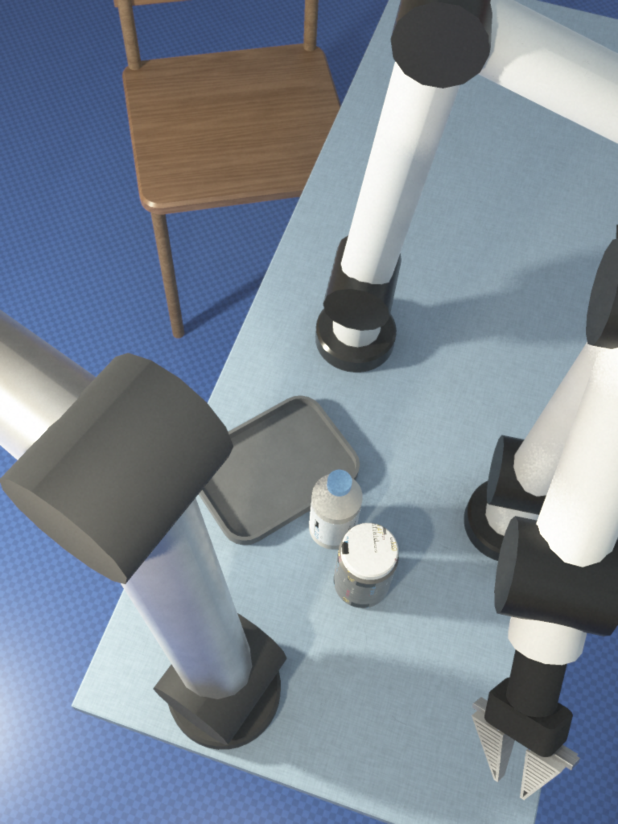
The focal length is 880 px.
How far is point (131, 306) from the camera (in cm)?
212.3
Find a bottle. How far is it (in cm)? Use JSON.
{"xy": [334, 508], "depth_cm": 108.1}
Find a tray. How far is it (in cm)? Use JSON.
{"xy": [275, 469], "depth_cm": 123.2}
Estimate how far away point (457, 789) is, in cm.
104.0
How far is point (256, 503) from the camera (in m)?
1.206
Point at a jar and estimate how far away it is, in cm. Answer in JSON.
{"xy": [365, 565], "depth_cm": 104.1}
